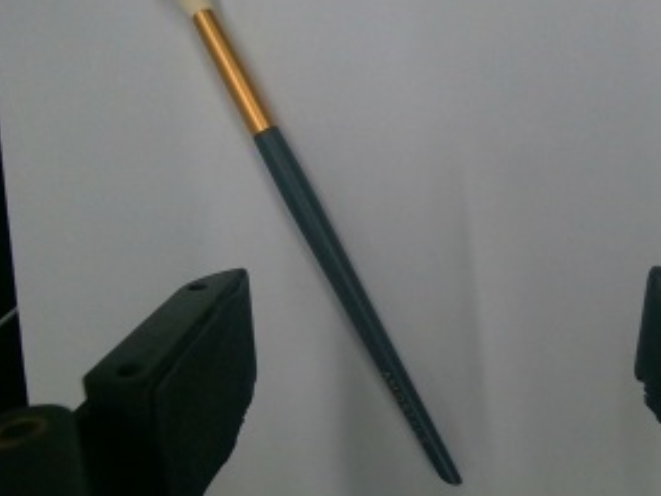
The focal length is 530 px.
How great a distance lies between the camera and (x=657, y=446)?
140mm

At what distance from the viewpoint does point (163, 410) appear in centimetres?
6.3

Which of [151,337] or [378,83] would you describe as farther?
[378,83]

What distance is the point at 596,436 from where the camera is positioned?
0.14 metres

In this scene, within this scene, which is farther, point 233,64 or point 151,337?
point 233,64

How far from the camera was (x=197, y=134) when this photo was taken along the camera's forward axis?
0.496 feet

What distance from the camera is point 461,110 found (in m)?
0.14

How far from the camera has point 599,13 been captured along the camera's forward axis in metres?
0.14

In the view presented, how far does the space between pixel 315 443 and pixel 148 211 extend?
79mm

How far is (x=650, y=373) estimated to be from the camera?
0.08m

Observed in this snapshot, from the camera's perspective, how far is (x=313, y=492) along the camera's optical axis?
0.487 feet

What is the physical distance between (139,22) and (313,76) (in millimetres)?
49

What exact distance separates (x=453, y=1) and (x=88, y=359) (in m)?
0.14

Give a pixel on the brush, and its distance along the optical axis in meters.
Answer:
(342, 264), 0.143 meters

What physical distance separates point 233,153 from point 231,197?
12mm

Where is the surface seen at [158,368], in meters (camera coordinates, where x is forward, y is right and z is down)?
(0.064, -0.020, 0.014)

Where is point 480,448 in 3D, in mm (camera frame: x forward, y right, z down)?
(144, 43, 57)

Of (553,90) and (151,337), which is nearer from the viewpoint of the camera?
(151,337)
